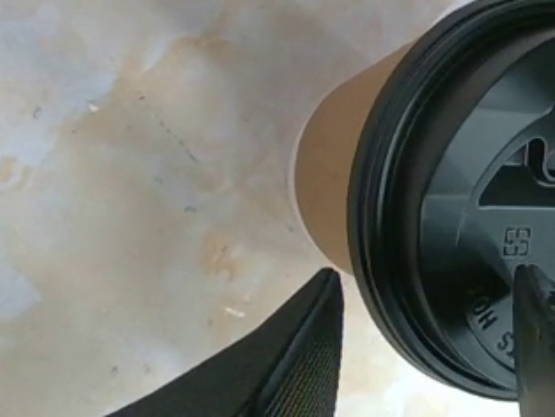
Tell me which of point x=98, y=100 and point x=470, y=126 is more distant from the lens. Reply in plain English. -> That's point x=98, y=100.
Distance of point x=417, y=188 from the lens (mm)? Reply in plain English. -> I'd estimate 138 millimetres.
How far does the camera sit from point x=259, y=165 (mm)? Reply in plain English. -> About 234 millimetres.
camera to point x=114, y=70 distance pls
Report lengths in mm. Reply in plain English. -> 220 millimetres or so.
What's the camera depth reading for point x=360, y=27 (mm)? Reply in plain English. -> 245 millimetres from the camera.
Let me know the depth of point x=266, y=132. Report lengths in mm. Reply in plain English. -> Roughly 234 millimetres.
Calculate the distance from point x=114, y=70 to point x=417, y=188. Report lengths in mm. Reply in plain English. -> I get 113 millimetres.
